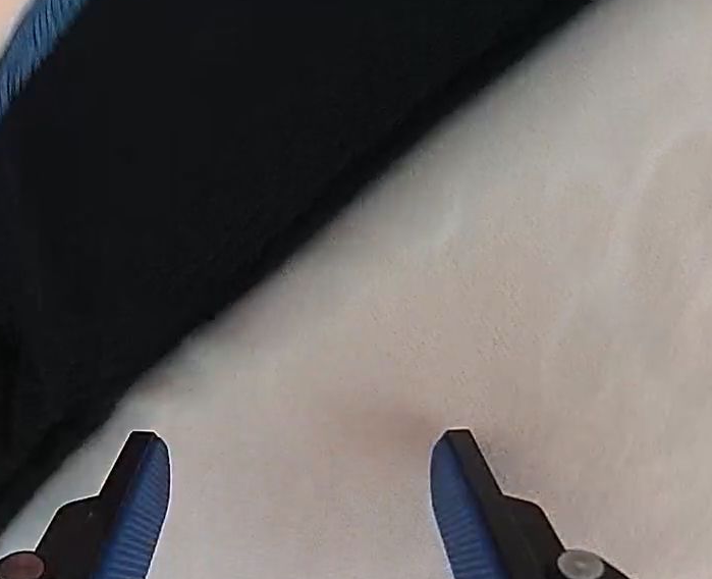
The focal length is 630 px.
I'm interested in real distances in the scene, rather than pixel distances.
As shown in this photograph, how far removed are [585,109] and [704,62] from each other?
2.6 cm

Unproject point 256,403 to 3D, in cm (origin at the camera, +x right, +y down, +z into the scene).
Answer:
(-2.5, 2.9, 15.8)

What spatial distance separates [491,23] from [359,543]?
11.9 cm

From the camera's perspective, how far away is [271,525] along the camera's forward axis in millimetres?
156

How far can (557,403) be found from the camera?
0.116 m

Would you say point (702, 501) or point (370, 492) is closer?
point (702, 501)

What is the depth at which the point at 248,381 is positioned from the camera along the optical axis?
15.9cm

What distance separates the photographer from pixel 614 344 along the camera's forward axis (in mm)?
110

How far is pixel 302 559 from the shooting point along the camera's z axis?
0.152 meters

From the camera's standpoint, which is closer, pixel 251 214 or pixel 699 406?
pixel 699 406

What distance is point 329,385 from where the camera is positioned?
0.145 m

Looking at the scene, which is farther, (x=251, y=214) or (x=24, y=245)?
(x=24, y=245)

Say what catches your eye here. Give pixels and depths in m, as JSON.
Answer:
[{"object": "pants", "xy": [314, 2], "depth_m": 0.142}]

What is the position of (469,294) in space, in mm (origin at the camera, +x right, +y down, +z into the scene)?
(23, 1, 126)

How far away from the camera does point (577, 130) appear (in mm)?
112

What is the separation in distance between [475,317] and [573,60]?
2.15 inches

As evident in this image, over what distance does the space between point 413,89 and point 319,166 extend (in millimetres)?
29

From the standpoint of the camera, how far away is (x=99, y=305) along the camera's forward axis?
0.190 m
